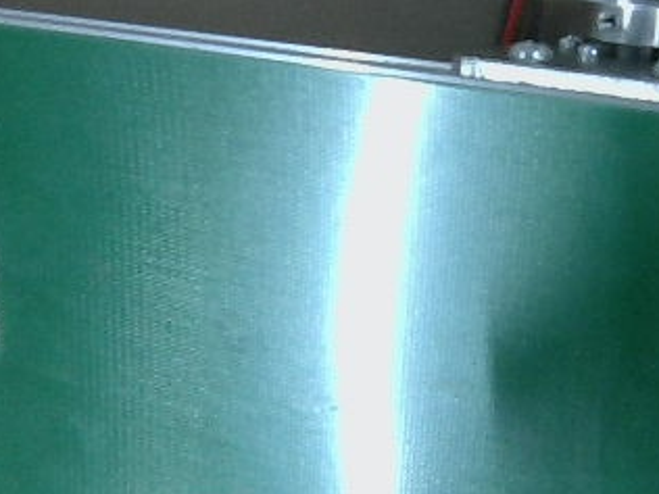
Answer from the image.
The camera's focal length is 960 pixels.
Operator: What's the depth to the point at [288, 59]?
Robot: about 0.178 meters
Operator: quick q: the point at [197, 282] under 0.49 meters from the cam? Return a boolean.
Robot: true
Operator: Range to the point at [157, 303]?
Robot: about 0.205 meters
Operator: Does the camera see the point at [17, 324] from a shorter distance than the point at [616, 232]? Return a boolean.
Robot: false
